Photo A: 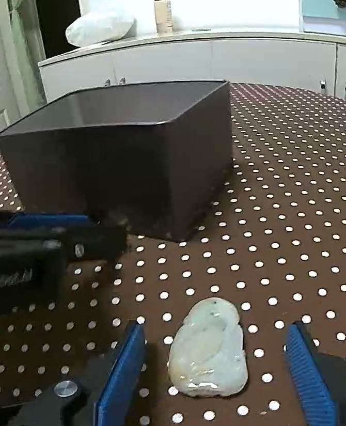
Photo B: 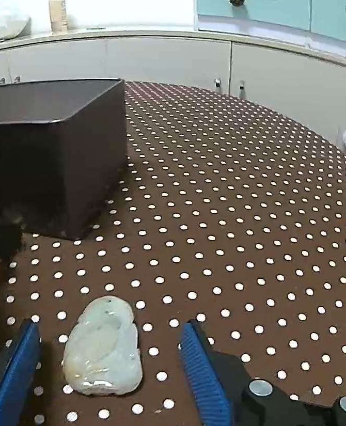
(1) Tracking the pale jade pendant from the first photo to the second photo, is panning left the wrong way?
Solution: no
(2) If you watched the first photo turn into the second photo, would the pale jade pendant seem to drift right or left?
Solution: left
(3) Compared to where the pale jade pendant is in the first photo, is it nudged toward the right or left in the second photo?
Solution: left
